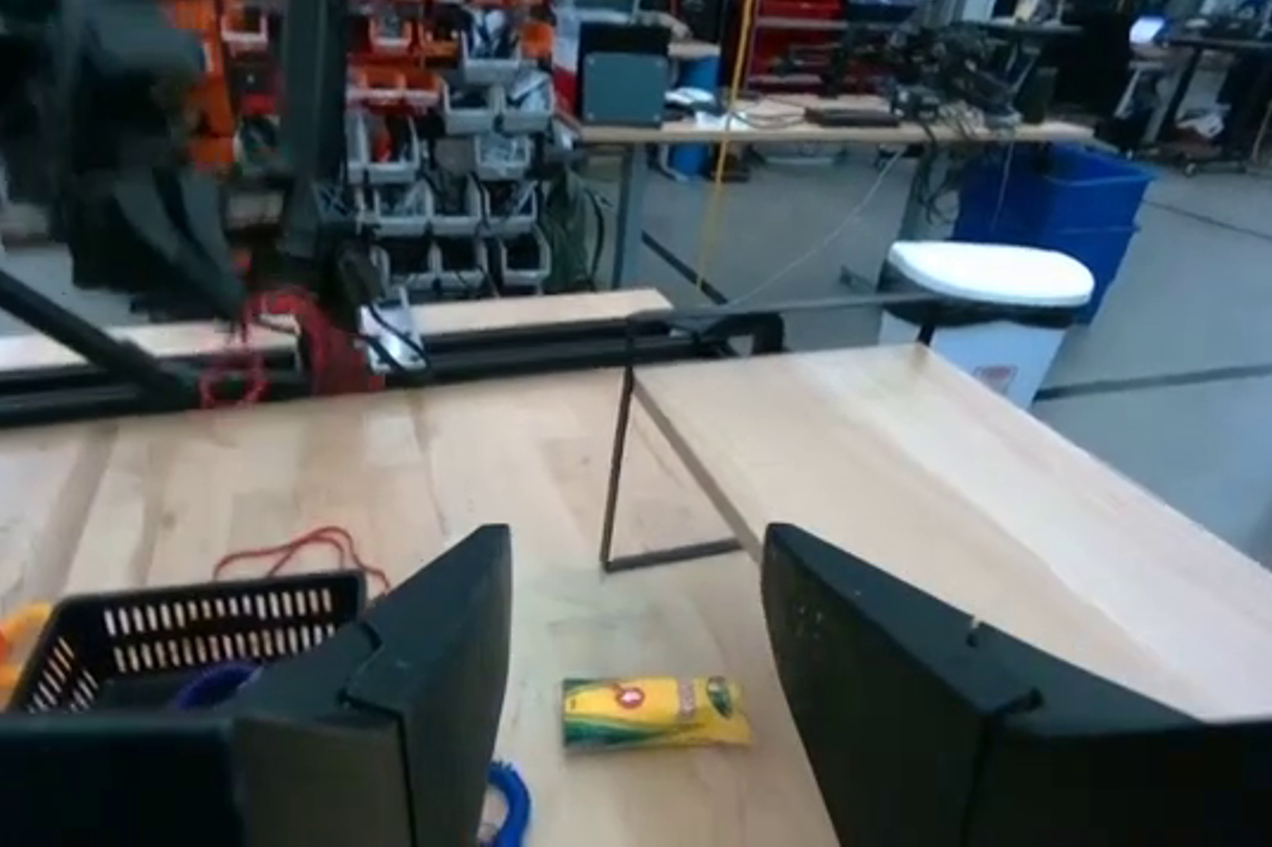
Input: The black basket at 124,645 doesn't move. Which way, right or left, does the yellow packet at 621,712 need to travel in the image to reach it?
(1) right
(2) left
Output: (2) left
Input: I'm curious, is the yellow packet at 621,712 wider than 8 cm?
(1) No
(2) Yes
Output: (1) No
